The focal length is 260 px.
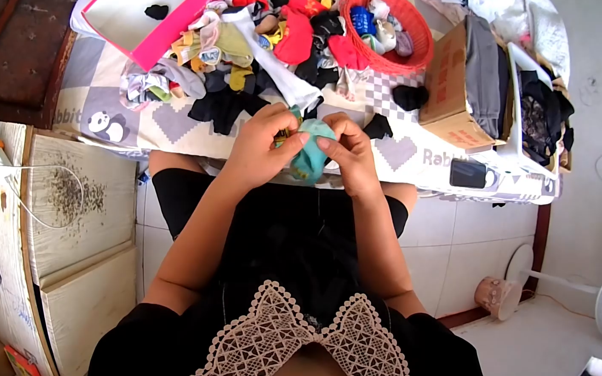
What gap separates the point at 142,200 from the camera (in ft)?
3.17

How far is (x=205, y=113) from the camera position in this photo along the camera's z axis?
561 mm

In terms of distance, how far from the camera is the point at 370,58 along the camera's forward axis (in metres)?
0.56

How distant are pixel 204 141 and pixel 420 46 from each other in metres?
0.66

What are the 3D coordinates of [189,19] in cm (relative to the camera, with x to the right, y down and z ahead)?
(-25.1, -38.2, 46.9)

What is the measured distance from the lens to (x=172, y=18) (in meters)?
0.42

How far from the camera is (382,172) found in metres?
0.67

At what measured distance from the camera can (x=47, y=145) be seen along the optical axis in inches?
14.59

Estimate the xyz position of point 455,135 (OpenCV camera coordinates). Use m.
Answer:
(0.420, -0.129, 0.608)

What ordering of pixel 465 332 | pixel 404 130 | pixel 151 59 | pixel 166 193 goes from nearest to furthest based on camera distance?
pixel 151 59 → pixel 166 193 → pixel 404 130 → pixel 465 332

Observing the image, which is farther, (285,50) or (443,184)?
(443,184)

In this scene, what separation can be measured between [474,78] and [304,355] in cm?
63.1

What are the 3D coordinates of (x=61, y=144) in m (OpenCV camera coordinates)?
(-0.570, -0.087, 0.424)

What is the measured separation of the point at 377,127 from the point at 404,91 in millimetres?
152

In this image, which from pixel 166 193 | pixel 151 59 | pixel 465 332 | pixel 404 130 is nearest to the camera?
pixel 151 59

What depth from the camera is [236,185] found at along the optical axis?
31.9cm

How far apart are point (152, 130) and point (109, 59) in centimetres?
27.3

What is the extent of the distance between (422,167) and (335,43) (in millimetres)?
407

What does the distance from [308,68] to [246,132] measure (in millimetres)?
322

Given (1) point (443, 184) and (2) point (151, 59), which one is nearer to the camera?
(2) point (151, 59)

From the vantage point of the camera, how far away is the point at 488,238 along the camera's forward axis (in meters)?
1.27

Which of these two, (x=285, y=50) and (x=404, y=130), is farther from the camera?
(x=404, y=130)

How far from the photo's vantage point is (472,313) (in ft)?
4.20
